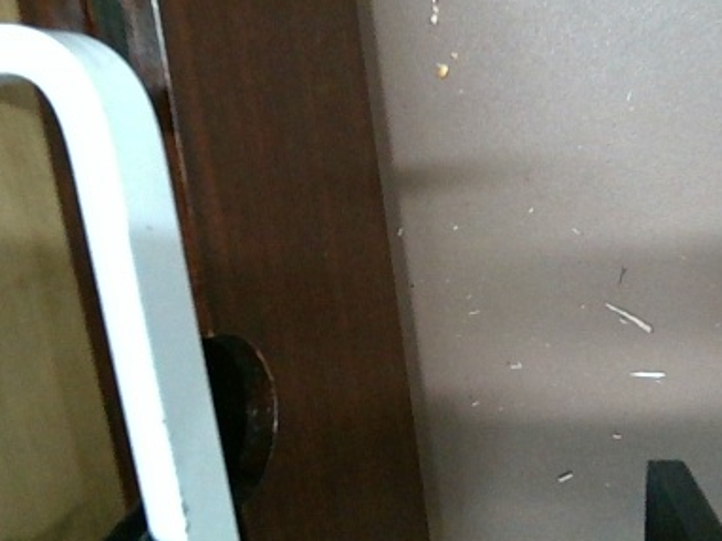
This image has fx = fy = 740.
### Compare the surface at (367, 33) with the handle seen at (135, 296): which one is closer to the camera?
handle seen at (135, 296)

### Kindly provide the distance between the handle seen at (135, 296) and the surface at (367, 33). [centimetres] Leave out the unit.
16.7

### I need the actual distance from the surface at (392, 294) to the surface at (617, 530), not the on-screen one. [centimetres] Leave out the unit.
11.8

